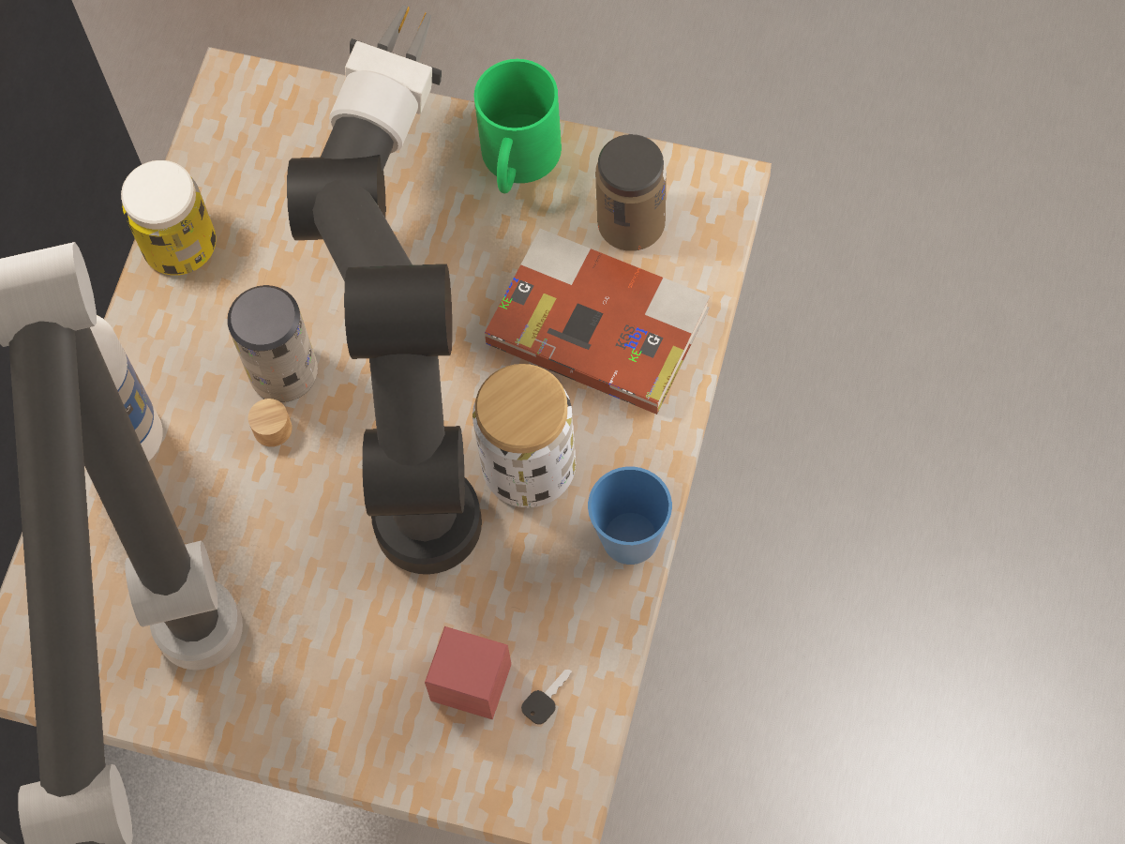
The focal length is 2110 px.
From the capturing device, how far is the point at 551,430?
1.832m

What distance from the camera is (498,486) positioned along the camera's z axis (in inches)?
75.72

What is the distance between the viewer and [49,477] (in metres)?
1.460

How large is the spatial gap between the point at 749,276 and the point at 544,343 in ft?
3.692

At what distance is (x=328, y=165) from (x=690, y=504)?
114.0 centimetres

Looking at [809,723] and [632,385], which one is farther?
[809,723]

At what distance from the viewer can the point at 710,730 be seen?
2806mm

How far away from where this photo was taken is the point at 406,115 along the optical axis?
196.1 cm

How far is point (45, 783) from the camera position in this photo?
1477mm

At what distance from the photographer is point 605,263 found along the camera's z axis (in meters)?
2.026

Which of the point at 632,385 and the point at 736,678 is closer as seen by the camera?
the point at 632,385

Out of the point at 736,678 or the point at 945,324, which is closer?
the point at 736,678

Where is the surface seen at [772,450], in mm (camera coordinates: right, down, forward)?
(294, 40, 2963)

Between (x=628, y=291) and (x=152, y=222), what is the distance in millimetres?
451

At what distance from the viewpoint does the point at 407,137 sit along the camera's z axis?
2.118 meters

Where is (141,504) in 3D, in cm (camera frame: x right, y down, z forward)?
(-33.2, 6.5, 166.6)

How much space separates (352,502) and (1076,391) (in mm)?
1377
